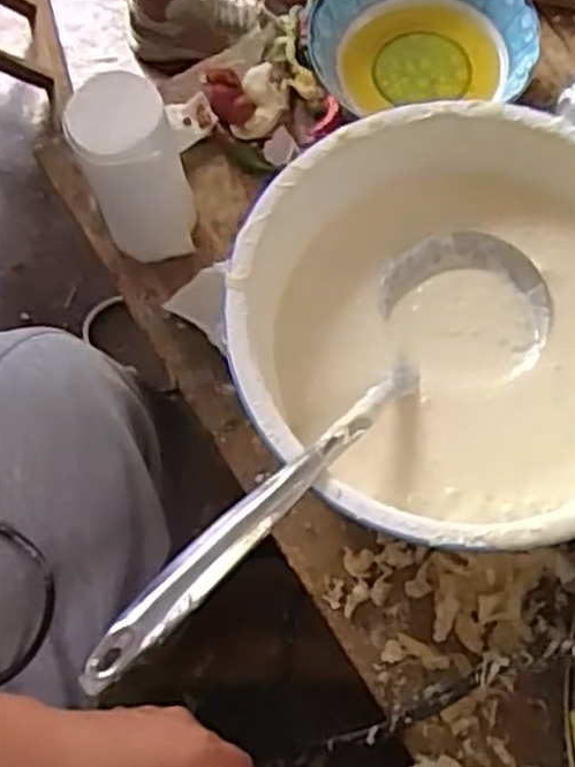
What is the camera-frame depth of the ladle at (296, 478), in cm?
49.6
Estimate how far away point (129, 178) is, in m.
0.574
